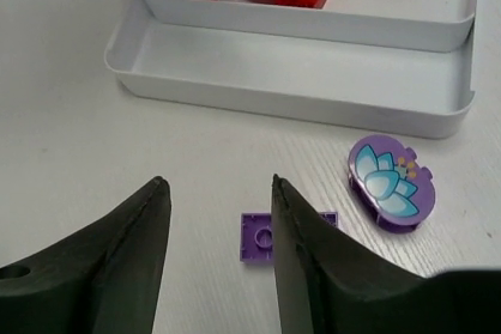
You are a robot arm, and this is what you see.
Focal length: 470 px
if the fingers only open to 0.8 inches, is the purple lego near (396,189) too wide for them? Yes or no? yes
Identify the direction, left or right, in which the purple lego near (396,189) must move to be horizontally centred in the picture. left
